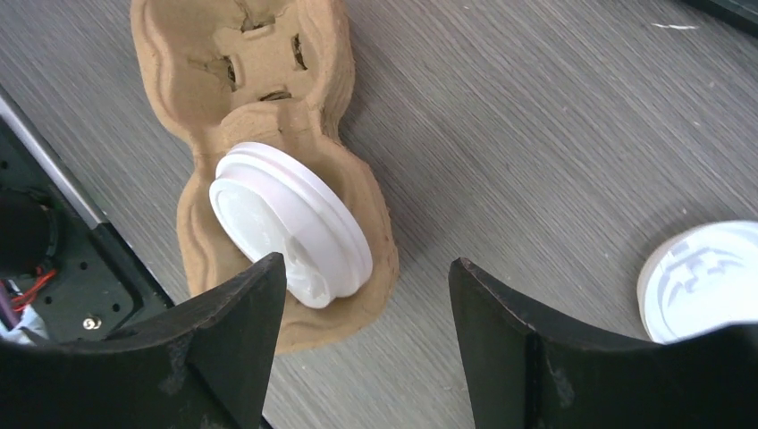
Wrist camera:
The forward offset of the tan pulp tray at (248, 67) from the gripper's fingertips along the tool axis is 13.7 centimetres.
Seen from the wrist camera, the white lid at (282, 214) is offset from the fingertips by 3.5 centimetres left.
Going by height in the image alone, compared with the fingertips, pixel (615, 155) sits higher.
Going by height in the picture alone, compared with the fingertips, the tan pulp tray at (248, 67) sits higher.
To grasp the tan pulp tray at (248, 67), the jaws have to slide left.
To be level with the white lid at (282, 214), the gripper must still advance 2.2 centimetres.
